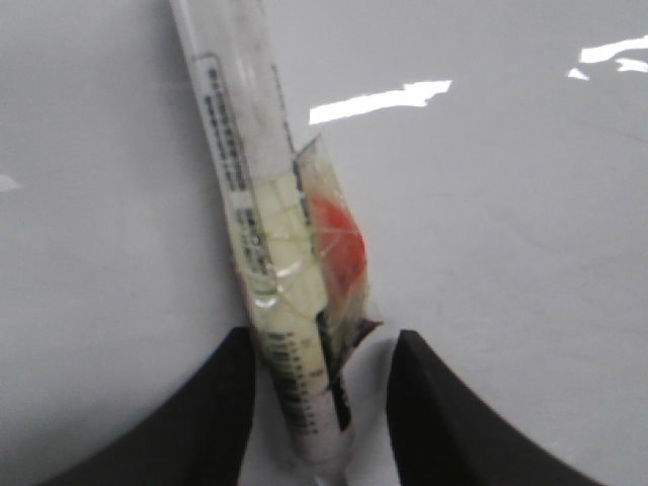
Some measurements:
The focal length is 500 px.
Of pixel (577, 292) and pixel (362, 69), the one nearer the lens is pixel (362, 69).
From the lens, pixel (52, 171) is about 10.3 cm away.
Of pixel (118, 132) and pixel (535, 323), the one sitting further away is pixel (535, 323).
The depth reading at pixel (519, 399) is 13.4 cm.
